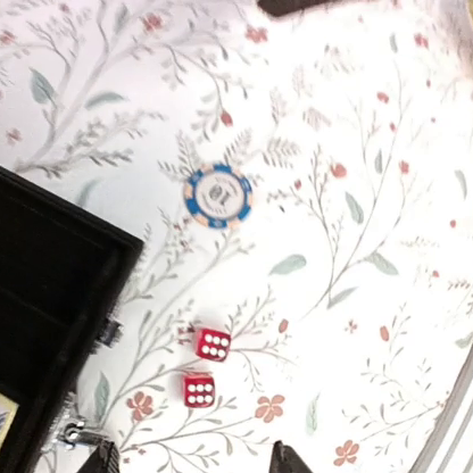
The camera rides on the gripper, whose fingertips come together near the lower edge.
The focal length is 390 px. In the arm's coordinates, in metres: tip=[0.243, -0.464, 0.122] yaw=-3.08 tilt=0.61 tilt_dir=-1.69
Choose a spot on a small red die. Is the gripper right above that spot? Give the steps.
Small red die: pixel (198, 383)
Going straight down, the gripper lands at: (170, 392)
Gap right in the picture ~ 0.013 m
Gap up in the picture ~ 0.007 m
Picture right, in the arm's axes = (cos(yaw), sin(yaw)) = (cos(-3.08), sin(-3.08)) = (-0.998, -0.062)
Picture up, in the arm's axes = (-sin(yaw), cos(yaw)) = (0.062, -0.998)
Move = gap right * picture right + gap up * picture up = 0.013 * (-0.998, -0.062) + 0.007 * (0.062, -0.998) = (-0.013, -0.008) m
Target = tip + move = (0.243, -0.464) + (-0.013, -0.008) = (0.230, -0.472) m
Length of the move = sqrt((-0.013)**2 + (-0.008)**2) = 0.015 m
Lined up (within 0.02 m)? 0.015 < 0.02, so yes
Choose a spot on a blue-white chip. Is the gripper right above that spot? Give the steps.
Blue-white chip: pixel (217, 193)
Going straight down, the gripper lands at: (170, 392)
Gap right in the picture ~ 0.027 m
Gap up in the picture ~ 0.112 m
Picture right, in the arm's axes = (cos(yaw), sin(yaw)) = (cos(-3.08), sin(-3.08)) = (-0.998, -0.062)
Picture up, in the arm's axes = (-sin(yaw), cos(yaw)) = (0.062, -0.998)
Move = gap right * picture right + gap up * picture up = 0.027 * (-0.998, -0.062) + 0.112 * (0.062, -0.998) = (-0.020, -0.113) m
Target = tip + move = (0.243, -0.464) + (-0.020, -0.113) = (0.223, -0.577) m
Length of the move = sqrt((-0.020)**2 + (-0.113)**2) = 0.115 m
Lined up (within 0.02 m)? 0.115 >= 0.02, so no
